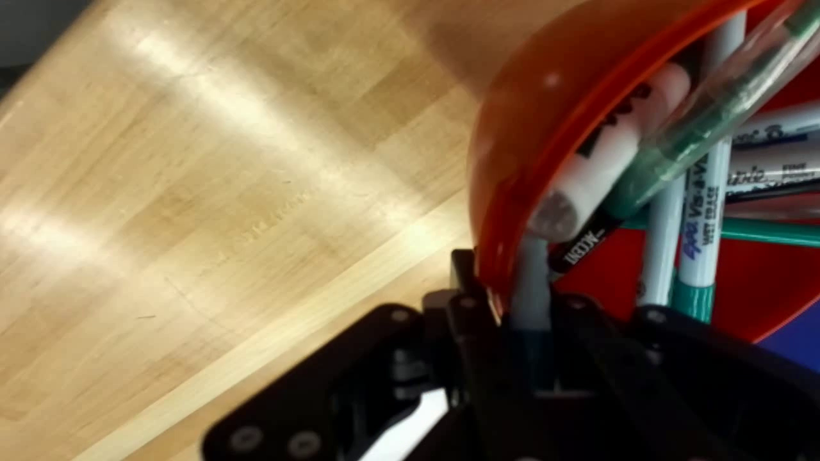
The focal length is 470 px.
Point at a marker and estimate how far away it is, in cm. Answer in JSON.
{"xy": [764, 64], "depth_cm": 10.3}
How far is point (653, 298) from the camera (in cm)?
14.3
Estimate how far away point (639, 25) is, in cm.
10.4
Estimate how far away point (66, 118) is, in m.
0.215
